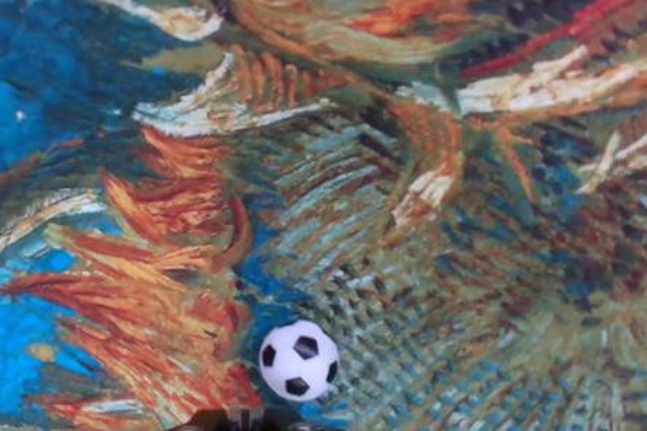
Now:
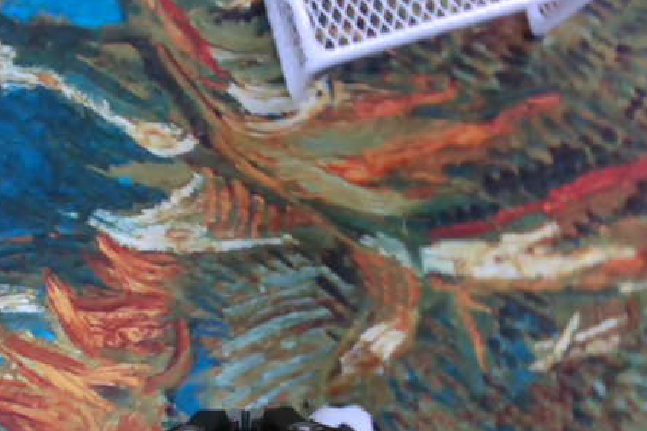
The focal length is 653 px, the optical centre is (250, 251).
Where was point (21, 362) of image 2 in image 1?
[94, 258]
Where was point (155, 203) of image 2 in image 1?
[192, 89]
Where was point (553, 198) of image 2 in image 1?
[577, 19]
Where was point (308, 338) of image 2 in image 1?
[359, 197]
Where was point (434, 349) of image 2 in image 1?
[482, 187]
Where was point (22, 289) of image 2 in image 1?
[83, 190]
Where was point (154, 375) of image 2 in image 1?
[219, 253]
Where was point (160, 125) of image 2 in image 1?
[183, 9]
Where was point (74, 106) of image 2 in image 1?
[97, 5]
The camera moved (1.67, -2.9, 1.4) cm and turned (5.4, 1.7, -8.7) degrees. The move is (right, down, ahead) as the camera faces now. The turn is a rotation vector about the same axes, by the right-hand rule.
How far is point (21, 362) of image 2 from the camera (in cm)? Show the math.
In image 1: (94, 258)
Lens distortion: small
Corrected for the turn = (94, 258) rotated by (-5.4, -1.7, 8.7) degrees = (69, 294)
Shift in y = 294 - 362 = -68 px
Pixels from centre = 294 - 251 = 43 px
Depth = (focal length * move down - pixels from centre * move ahead) / shift = (653 * (-2.9) - 43 * 1.4) / (-68) = (-1893.7 - 60.2) / (-68) = -1953.9 / (-68) = 28.7 cm
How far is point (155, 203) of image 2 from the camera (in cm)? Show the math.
In image 1: (192, 89)
Lens distortion: small
Corrected for the turn = (192, 89) rotated by (-5.4, -1.7, 8.7) degrees = (194, 144)
Shift in y = 144 - 203 = -59 px
Pixels from centre = 144 - 251 = -107 px
Depth = (focal length * move down - pixels from centre * move ahead) / shift = (653 * (-2.9) - (-107) * 1.4) / (-59) = (-1893.7 - (-149.8)) / (-59) = -1743.9 / (-59) = 29.6 cm
